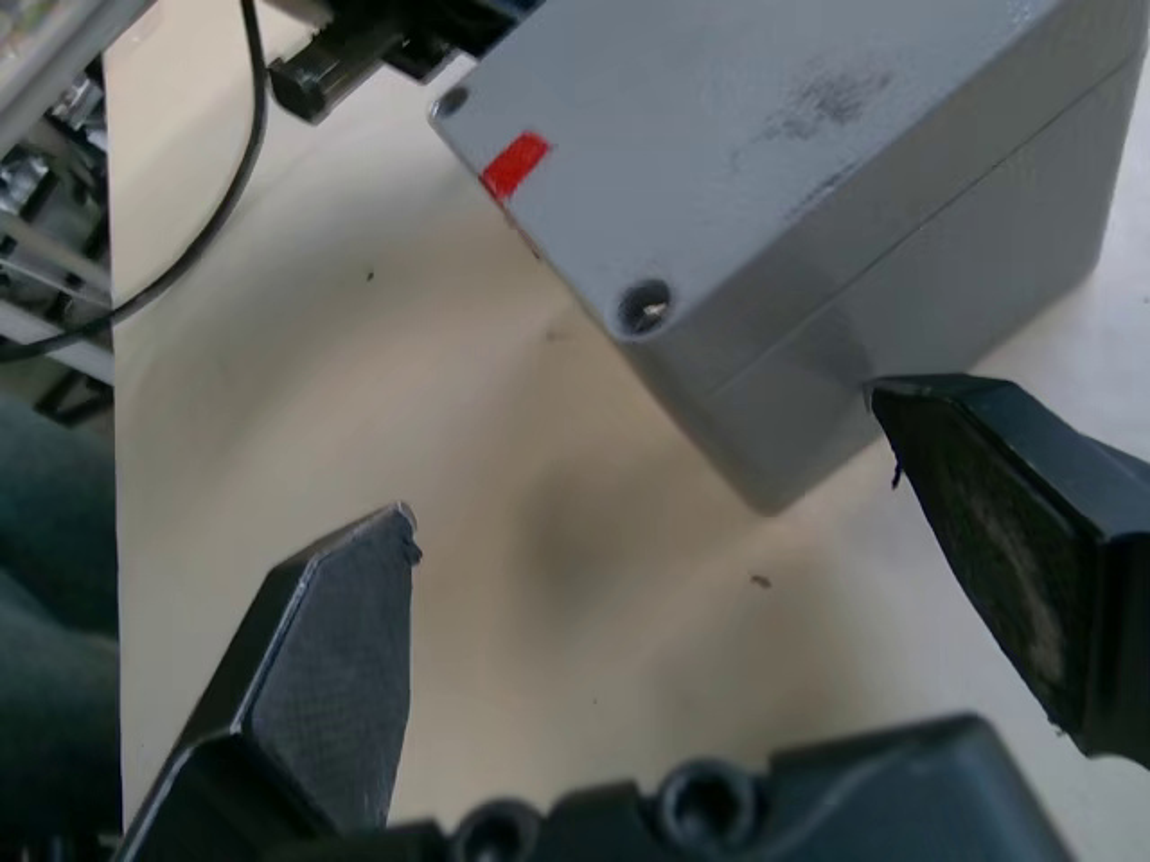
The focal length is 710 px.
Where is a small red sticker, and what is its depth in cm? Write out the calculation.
Pixel: (514, 164)
Edges: (488, 192), (542, 138)
Size in the image = sqrt((542 - 488)^2 + (192 - 138)^2) = 76 px
Actual size ≈ 1.2 cm
Depth = focal length * actual size / size in the image = 710 * 1.2 / 76 = 11.2 cm
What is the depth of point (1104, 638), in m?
0.064
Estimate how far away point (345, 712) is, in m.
0.076
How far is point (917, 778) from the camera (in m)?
0.046
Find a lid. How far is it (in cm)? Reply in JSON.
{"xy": [719, 126], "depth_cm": 9.3}
